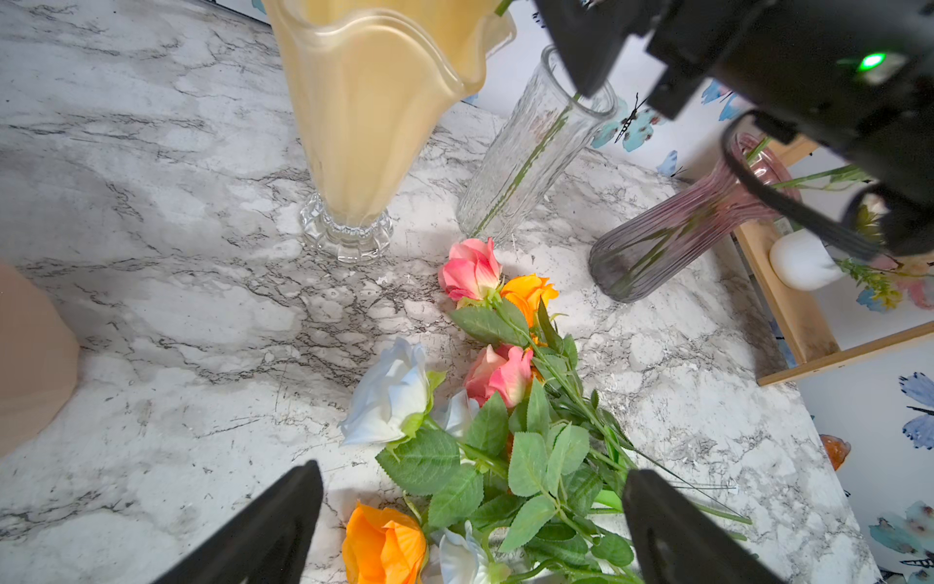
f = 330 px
Suppose the robot picks up the purple vase, then the orange rose @ (384, 548). Which way does its hand move between the picks, right or left? Answer: left
In this frame rotated by 180 degrees, is the pale blue-white rose @ (390, 394) to the right or left of the purple vase? Answer: right
Which way, left or right, would I slide the gripper in a photo edit to move it toward the orange rose @ (384, 548)? Answer: left
Sorting by position in the frame with the highest in the image listed first, which of the purple vase or the pale blue-white rose @ (390, 394) comes first? Answer: the purple vase
